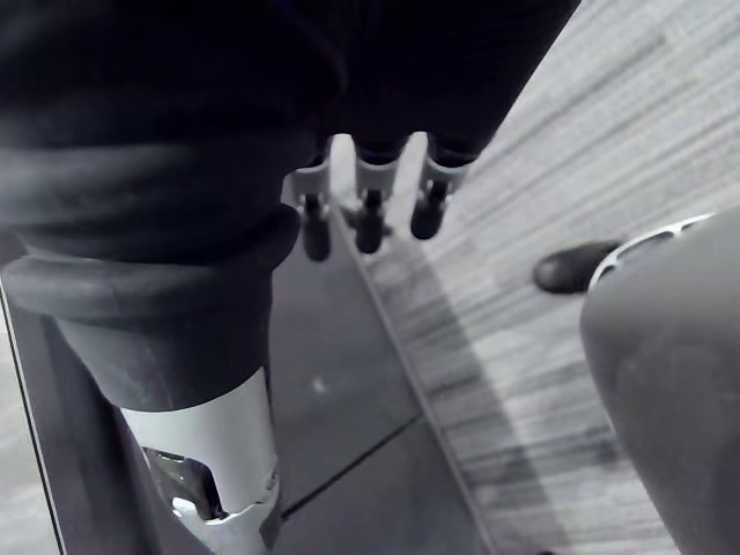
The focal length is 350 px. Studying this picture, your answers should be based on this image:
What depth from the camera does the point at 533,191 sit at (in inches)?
21.49

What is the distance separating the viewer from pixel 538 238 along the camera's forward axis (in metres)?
0.547

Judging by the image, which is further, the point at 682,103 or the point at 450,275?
the point at 450,275

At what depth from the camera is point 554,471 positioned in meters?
0.558

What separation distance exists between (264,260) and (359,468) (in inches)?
13.00

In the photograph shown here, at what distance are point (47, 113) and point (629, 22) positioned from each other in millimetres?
683

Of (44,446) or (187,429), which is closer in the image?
(187,429)

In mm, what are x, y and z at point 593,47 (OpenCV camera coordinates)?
(335, -343, 490)

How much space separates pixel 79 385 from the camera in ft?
0.689

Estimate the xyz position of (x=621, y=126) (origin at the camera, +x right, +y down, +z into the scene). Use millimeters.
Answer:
(365, -224, 478)

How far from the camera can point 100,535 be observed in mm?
185

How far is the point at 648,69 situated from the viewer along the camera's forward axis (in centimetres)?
45.7

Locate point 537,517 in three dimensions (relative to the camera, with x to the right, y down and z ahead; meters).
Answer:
(0.299, 0.383, 0.577)

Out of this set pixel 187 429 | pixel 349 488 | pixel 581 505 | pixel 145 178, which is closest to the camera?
pixel 145 178

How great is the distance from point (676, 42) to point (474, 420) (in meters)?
0.624

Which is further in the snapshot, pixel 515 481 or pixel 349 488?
pixel 515 481

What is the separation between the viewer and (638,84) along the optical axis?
0.464m

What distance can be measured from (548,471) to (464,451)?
5.46 inches

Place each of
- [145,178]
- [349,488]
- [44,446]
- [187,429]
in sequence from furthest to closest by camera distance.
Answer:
[349,488]
[44,446]
[187,429]
[145,178]

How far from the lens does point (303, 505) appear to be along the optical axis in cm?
28.1

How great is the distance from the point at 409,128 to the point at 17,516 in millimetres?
252

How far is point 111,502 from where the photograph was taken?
7.72 inches

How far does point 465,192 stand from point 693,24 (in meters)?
0.347
